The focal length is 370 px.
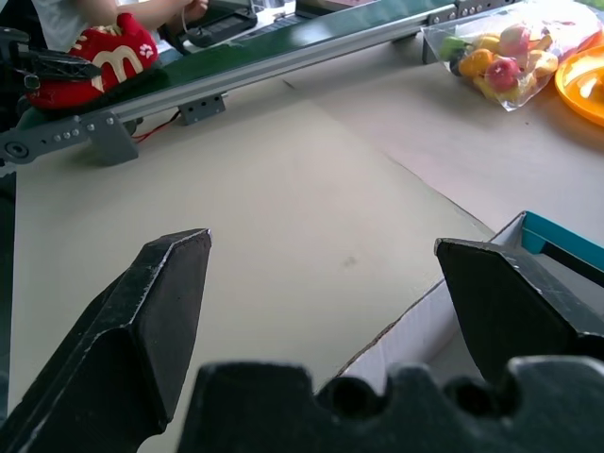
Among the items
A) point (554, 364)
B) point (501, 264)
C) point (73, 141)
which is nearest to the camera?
point (554, 364)

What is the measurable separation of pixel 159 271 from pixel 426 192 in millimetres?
321

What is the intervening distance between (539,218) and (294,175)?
0.255 metres

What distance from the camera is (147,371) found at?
0.062 meters

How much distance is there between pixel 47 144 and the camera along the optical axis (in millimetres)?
410

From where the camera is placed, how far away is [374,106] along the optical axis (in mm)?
480

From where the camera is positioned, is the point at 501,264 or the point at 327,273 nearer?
the point at 501,264

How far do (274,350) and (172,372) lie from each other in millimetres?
201

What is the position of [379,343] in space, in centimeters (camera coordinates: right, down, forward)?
(3.6, 5.2, 16.4)

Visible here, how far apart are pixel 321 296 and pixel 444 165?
0.192 meters

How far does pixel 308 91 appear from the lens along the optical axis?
53.5 centimetres

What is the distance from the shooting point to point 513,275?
7.0 cm

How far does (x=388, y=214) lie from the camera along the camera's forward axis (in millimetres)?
340

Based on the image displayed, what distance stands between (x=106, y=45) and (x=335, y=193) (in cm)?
30.3

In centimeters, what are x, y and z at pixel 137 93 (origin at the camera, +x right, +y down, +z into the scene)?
(-18.4, -15.3, 42.7)

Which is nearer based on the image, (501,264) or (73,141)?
(501,264)

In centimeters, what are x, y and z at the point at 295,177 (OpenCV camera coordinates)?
(-0.1, -5.3, 40.5)

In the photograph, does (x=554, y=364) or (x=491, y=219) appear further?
(x=491, y=219)

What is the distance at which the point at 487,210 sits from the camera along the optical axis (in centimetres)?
31.9

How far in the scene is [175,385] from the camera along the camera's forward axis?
0.071m

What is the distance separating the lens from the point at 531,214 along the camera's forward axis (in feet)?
0.653

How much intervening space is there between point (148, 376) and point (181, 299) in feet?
0.059

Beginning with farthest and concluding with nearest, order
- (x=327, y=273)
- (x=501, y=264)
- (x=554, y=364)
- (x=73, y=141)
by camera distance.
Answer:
(x=73, y=141) → (x=327, y=273) → (x=501, y=264) → (x=554, y=364)
